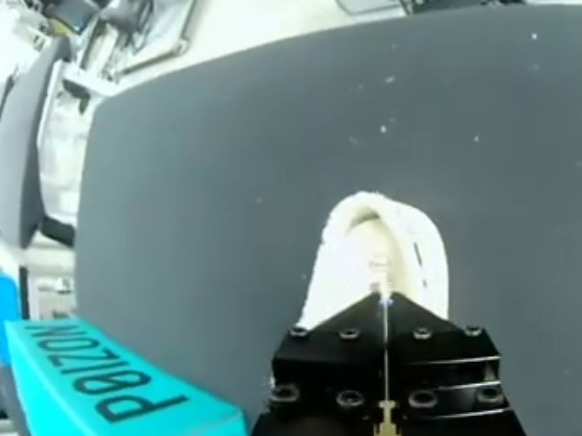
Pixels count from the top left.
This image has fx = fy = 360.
Question: Please tell me the depth of point x=320, y=22 as seen from the camera.
a. 0.606 meters
b. 1.200 meters
Answer: b

Question: distance from camera to point x=543, y=320?
a. 0.061 meters
b. 0.192 meters
c. 0.035 meters
d. 0.109 meters
Answer: b

Question: farther from camera: point x=450, y=27 or point x=401, y=347?
a. point x=401, y=347
b. point x=450, y=27
Answer: b

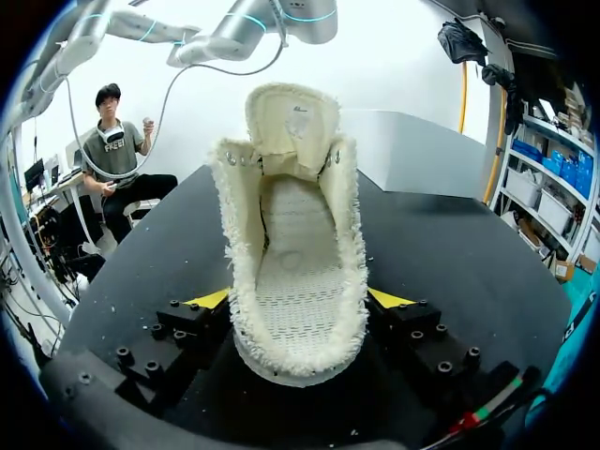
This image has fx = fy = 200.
Question: Please tell me the depth of point x=262, y=246 as seen from the camera.
a. 0.302 meters
b. 0.162 meters
c. 1.040 meters
d. 0.560 meters
Answer: b

Question: distance from camera to point x=314, y=55?
a. 1.672 meters
b. 1.060 meters
Answer: b

Question: farther from camera: point x=189, y=201 or point x=228, y=374?
a. point x=228, y=374
b. point x=189, y=201
Answer: b

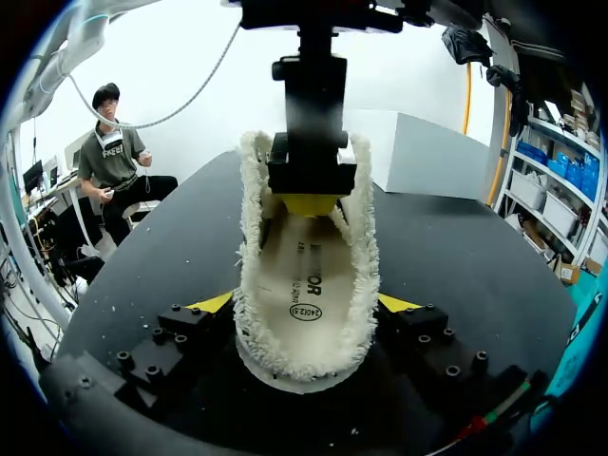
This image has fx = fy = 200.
Question: Please tell me the depth of point x=461, y=167 as seen from the camera.
a. 0.307 meters
b. 0.071 meters
c. 0.148 meters
d. 0.636 meters
Answer: a

Question: distance from camera to point x=446, y=125?
a. 0.673 meters
b. 1.260 meters
c. 4.421 meters
d. 2.360 meters
Answer: b

Question: farther from camera: point x=457, y=142 or point x=250, y=237?
a. point x=250, y=237
b. point x=457, y=142
Answer: b

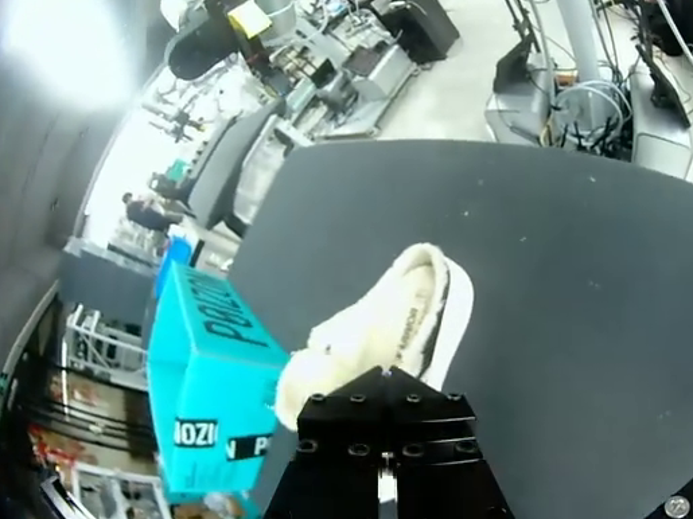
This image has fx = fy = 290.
Question: Please tell me the depth of point x=544, y=428 as seen from the camera.
a. 0.273 meters
b. 0.157 meters
Answer: b

Question: distance from camera to point x=213, y=234?
a. 1.891 meters
b. 1.324 meters
Answer: b

Question: farther from camera: point x=151, y=350 or point x=483, y=170?
a. point x=151, y=350
b. point x=483, y=170
Answer: a

